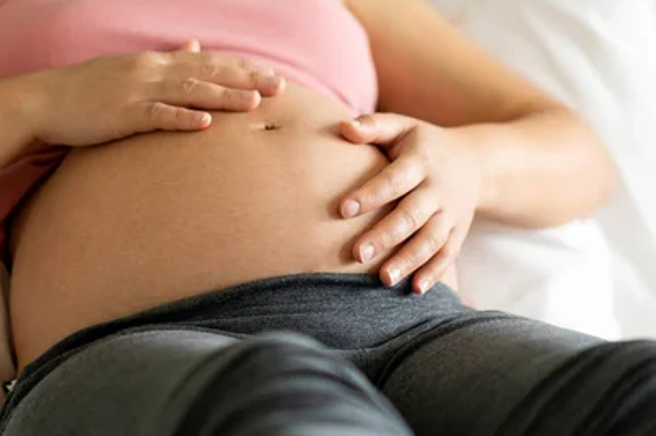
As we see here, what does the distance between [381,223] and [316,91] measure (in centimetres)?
22

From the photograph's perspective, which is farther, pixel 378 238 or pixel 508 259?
pixel 508 259

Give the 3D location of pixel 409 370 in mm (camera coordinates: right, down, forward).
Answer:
(55, 102, 676)

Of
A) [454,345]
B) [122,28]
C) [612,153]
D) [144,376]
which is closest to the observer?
[144,376]

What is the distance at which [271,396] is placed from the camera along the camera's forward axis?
473 mm

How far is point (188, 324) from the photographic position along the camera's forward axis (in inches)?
27.2

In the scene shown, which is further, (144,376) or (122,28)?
(122,28)

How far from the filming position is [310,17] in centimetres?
100

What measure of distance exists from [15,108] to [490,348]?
449 mm

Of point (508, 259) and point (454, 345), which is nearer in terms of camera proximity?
point (454, 345)

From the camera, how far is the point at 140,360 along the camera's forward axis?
574 mm

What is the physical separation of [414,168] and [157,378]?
344mm

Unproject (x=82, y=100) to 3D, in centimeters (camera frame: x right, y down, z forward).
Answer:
(-20, -10, 83)

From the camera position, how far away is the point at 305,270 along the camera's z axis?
0.76m

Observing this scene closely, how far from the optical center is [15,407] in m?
0.69

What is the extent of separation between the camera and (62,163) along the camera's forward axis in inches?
35.1

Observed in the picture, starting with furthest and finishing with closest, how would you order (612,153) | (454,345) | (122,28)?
(612,153) → (122,28) → (454,345)

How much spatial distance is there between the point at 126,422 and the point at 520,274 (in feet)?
1.92

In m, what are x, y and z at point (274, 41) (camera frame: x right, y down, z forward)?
(-0.05, -0.17, 0.97)

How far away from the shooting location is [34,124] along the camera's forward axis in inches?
33.2

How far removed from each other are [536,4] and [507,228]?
1.09 ft

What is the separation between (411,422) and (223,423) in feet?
0.68

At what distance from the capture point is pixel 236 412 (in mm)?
469
